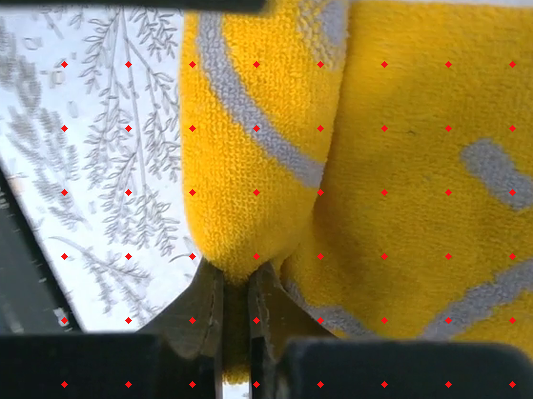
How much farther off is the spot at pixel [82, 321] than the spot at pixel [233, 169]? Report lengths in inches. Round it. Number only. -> 4
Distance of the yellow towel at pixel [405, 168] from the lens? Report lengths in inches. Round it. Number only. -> 5
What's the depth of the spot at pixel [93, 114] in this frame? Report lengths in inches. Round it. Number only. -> 7
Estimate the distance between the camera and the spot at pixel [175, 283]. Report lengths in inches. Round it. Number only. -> 7
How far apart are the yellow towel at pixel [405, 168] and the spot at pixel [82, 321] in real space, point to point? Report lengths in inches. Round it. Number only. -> 7
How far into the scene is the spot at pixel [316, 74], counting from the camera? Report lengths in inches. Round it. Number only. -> 4
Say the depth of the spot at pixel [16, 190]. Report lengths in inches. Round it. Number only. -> 8
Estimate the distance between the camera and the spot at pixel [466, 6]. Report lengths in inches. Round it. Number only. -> 5
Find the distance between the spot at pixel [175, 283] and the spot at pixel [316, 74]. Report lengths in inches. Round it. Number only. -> 5
